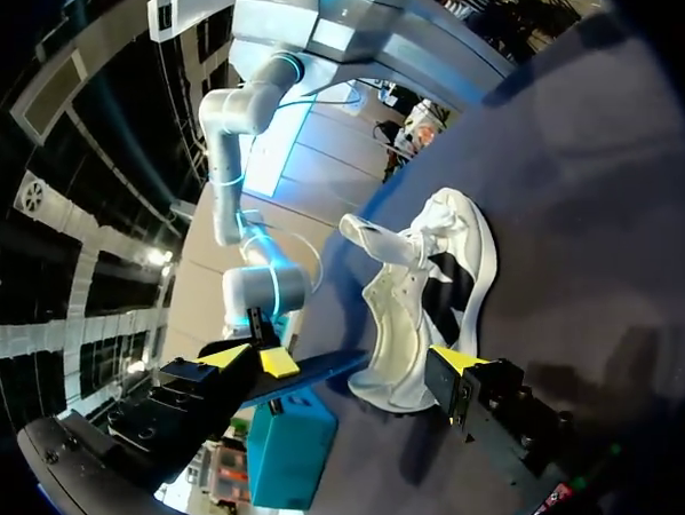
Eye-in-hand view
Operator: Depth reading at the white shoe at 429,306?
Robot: 21.7 centimetres
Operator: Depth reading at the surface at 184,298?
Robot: 203.7 centimetres
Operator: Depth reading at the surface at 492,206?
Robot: 27.1 centimetres
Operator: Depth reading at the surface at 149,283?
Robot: 492.7 centimetres
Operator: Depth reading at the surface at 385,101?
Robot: 223.3 centimetres
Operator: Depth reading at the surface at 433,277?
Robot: 23.3 centimetres
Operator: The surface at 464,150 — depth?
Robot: 35.9 centimetres
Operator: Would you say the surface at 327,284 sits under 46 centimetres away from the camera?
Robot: No
